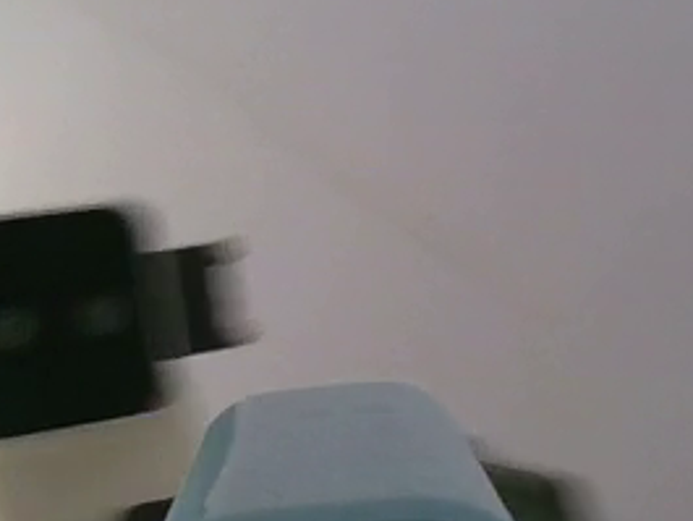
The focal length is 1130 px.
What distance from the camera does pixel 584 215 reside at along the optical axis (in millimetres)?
653

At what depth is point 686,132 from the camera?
64.6cm

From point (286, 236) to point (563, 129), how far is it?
17.1 centimetres

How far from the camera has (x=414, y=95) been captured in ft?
2.15

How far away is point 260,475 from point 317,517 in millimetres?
12

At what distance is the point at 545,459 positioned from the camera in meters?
0.67

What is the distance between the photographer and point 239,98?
66.3 centimetres

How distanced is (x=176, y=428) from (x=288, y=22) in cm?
47.5

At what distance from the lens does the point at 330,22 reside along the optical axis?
2.152 ft

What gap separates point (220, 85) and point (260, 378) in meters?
0.17

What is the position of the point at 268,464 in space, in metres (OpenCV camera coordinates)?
(-0.006, 0.015, 0.084)

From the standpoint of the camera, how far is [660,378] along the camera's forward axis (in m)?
0.66

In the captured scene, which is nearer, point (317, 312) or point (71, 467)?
point (71, 467)

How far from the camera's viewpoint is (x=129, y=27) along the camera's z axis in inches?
26.16

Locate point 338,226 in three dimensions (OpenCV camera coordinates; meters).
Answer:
(-0.005, -0.018, 0.664)

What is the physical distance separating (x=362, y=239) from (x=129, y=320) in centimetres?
45.4

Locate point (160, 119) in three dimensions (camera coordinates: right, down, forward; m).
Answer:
(-0.108, -0.080, 0.667)

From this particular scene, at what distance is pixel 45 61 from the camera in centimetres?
66.9

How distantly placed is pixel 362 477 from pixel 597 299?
1.959ft
